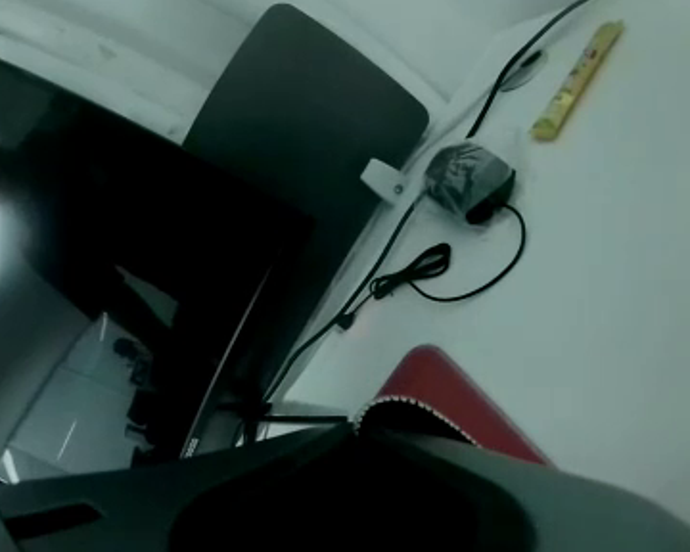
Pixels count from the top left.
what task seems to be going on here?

unclear, maybe picking something up off a desk

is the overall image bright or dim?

dim

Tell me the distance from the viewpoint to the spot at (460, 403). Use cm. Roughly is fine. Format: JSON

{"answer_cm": 17}

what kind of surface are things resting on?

a white desk or tabletop

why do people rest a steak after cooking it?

so it keeps its juices

